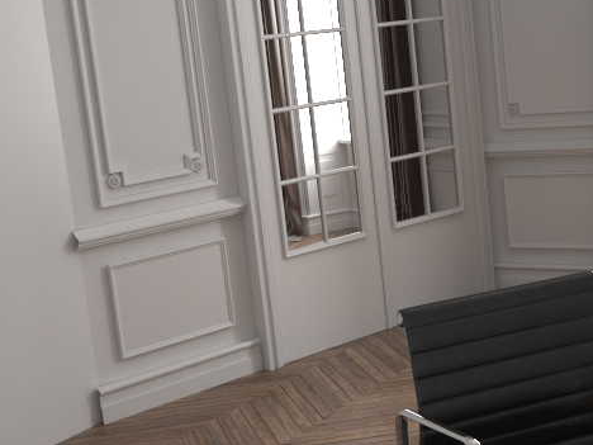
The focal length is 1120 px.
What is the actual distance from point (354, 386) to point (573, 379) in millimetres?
2493

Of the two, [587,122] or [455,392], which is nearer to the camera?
[455,392]

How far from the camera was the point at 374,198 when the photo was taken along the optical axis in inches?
218

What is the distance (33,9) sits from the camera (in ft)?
14.4

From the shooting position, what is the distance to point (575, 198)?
19.1ft

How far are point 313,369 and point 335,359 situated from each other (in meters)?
0.16

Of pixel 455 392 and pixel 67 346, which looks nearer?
pixel 455 392

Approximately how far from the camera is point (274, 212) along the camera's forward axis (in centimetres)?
514

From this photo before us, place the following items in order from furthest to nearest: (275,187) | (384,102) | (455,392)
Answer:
1. (384,102)
2. (275,187)
3. (455,392)

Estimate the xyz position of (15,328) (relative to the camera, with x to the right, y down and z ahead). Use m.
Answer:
(-1.08, 0.41, 4.33)

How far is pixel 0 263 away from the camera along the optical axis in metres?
4.27

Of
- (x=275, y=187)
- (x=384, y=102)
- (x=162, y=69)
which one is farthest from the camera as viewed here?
(x=384, y=102)

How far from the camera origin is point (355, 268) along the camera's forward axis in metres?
5.48

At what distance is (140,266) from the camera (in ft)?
15.6

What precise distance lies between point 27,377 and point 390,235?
2.03m

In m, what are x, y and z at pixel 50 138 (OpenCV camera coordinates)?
(-0.98, -0.33, 4.46)

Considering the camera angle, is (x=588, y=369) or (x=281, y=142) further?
(x=281, y=142)

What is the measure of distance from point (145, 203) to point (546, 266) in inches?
91.6

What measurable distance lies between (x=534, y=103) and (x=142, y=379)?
254 cm

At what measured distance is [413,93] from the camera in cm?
566

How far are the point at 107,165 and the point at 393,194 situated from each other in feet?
5.22

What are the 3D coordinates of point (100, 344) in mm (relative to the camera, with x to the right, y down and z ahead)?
(-814, 506, 4680)

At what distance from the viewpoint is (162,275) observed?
484 centimetres
